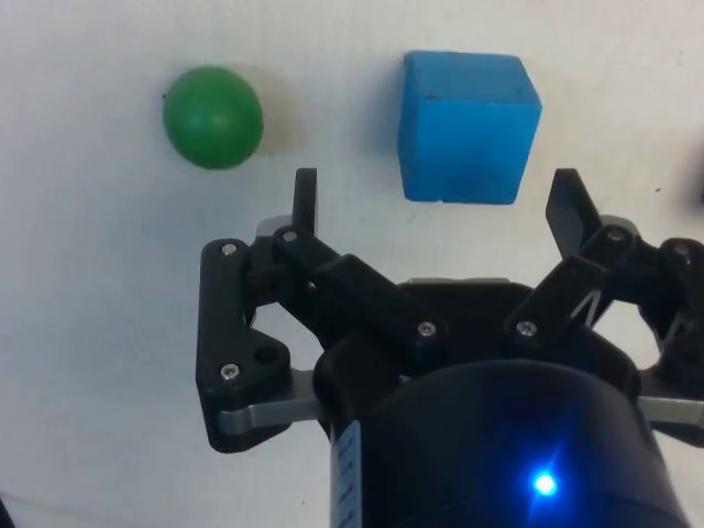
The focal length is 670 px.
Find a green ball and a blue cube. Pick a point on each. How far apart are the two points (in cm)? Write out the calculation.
Green ball: at (211, 117), depth: about 28.0 cm
Blue cube: at (468, 125), depth: about 27.0 cm
Offset in the image plane: about 10.5 cm
Depth offset = 28.0 - 27.0 = 1.0 cm
Total distance = sqrt(offset in the image plane^2 + depth offset^2) = sqrt(10.5^2 + 1.0^2) = 10.5 cm
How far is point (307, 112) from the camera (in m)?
0.323
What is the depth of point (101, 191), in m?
0.350
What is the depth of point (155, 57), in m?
0.305
